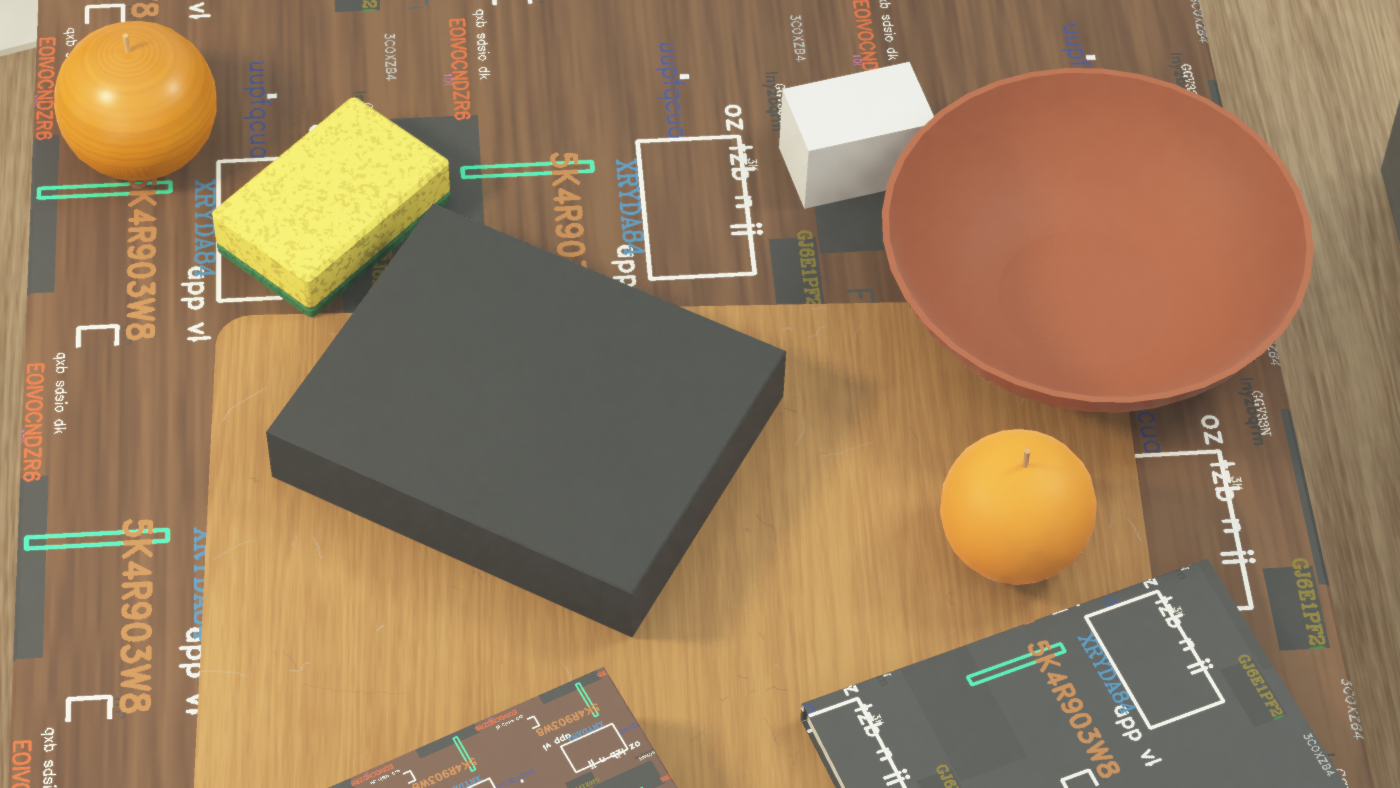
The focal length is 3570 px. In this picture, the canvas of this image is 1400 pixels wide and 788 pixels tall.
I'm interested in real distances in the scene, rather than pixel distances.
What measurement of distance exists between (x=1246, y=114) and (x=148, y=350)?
122.2cm

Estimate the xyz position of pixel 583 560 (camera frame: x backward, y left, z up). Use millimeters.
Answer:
(-1474, 48, -69)

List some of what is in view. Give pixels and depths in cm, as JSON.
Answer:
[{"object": "box", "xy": [529, 417], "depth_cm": 151.7}, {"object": "block", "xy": [849, 132], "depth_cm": 160.8}]

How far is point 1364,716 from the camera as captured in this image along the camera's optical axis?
229.7 centimetres

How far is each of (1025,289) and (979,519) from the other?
16.6 cm

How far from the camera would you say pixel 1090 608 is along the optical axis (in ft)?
4.890

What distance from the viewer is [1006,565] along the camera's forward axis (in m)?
1.479

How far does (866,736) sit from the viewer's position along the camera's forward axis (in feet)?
4.761

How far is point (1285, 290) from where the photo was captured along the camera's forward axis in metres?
1.561

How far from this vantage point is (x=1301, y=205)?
1.572 m

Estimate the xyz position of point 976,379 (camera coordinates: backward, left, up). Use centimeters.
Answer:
(-157.7, -12.2, 0.6)

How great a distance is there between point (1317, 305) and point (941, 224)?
0.950m

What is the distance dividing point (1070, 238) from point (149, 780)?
48.4cm

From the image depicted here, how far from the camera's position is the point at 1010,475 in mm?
1474

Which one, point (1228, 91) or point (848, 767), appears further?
point (1228, 91)

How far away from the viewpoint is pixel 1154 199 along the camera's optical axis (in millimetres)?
1625

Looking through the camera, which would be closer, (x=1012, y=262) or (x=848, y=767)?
(x=848, y=767)

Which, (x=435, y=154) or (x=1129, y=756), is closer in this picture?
(x=1129, y=756)
